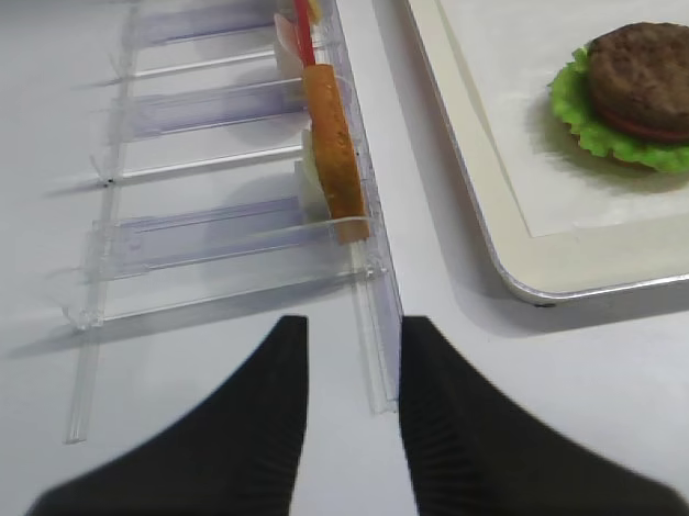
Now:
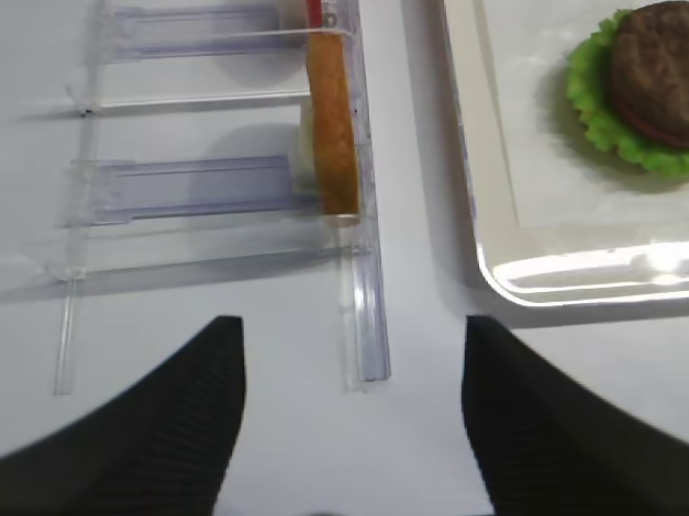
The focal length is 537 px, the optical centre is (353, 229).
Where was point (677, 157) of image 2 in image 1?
[674, 152]
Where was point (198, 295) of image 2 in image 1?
[215, 332]
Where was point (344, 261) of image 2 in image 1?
[359, 286]
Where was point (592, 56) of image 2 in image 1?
[572, 81]
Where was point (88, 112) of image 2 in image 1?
[110, 182]
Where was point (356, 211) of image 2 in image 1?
[363, 214]
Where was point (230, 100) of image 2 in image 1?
[241, 158]
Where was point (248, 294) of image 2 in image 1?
[265, 326]
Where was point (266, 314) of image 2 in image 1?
hidden
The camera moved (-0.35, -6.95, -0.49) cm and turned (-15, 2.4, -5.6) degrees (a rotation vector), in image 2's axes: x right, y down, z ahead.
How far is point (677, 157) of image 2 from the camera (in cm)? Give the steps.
Match in image 1: (674, 152)
Lens distortion: small
With the camera's turn undone = (674, 152) rotated by (15, -2.4, 5.6) degrees = (677, 37)
Disparity in y = 37 - 157 = -120 px
Pixels from centre = 37 - 229 = -192 px
Depth = (focal length × move down - pixels from centre × move ahead) / disparity = (537 × (-6.95) - (-192) × (-0.49)) / (-120) = (-3732.15 - 94.08) / (-120) = -3826.23 / (-120) = 31.9 cm
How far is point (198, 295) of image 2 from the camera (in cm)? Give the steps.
Match in image 1: (215, 332)
Lens distortion: small
With the camera's turn undone = (215, 332) rotated by (15, -2.4, 5.6) degrees = (190, 176)
Disparity in y = 176 - 295 = -119 px
Pixels from centre = 176 - 229 = -53 px
Depth = (focal length × move down - pixels from centre × move ahead) / disparity = (537 × (-6.95) - (-53) × (-0.49)) / (-119) = (-3732.15 - 25.97) / (-119) = -3758.12 / (-119) = 31.6 cm
